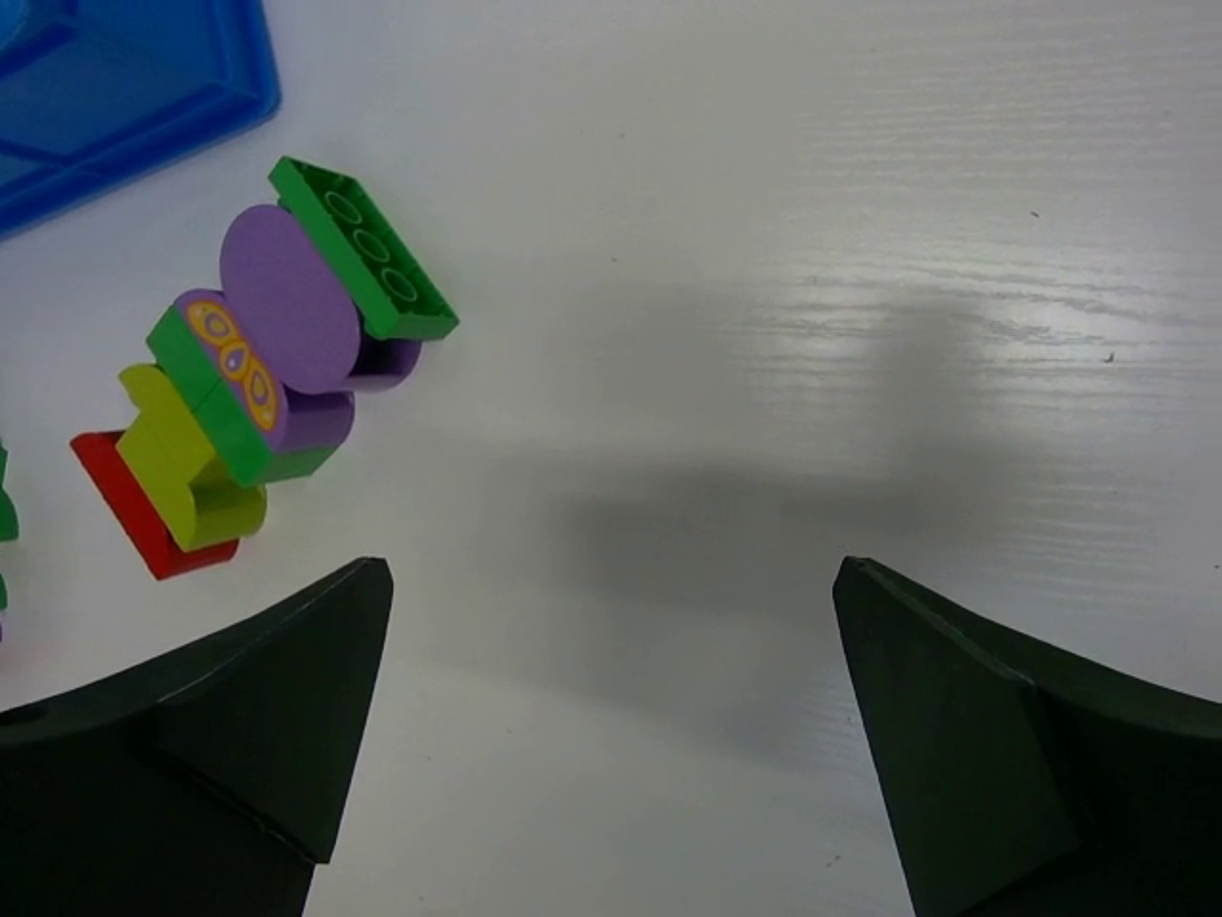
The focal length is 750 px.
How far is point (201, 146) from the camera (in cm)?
26.9
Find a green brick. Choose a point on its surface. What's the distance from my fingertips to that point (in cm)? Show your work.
Where the fingertips would meet: pixel (610, 577), depth ≈ 14.9 cm
Green brick: pixel (401, 304), depth ≈ 22.8 cm
Ahead = object depth - fingertip depth = 22.8 - 14.9 = 7.9 cm
Right of the fingertips ≈ -6.5 cm
Down from the fingertips ≈ -7.1 cm
Distance = √(ahead² + right² + down²) = √(7.9² + (-6.5)² + (-7.1)²) = 12.5 cm
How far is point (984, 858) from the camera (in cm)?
9.1
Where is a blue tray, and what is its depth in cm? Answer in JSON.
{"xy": [117, 86], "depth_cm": 22.8}
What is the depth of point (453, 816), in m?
0.272
